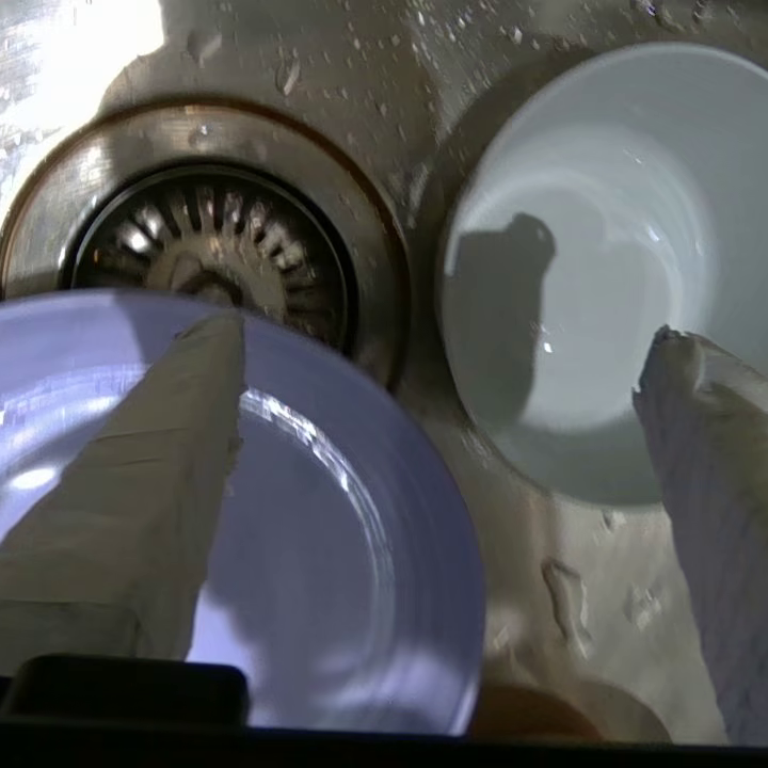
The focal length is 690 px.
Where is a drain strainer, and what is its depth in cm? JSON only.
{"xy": [207, 233], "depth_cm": 19.8}
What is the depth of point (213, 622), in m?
0.202
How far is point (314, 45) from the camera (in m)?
0.189
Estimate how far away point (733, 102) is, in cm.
18.6
